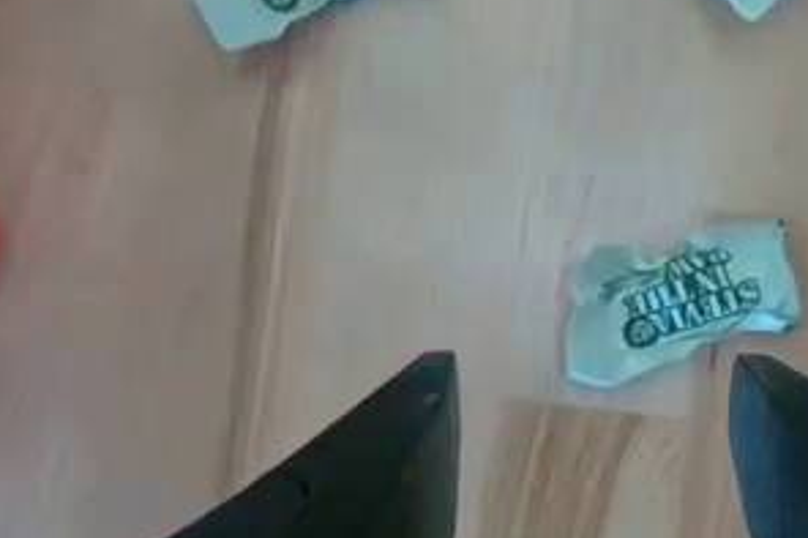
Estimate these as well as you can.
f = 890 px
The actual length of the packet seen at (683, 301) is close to fifty-three millimetres.
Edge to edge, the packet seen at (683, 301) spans twenty-five millimetres.
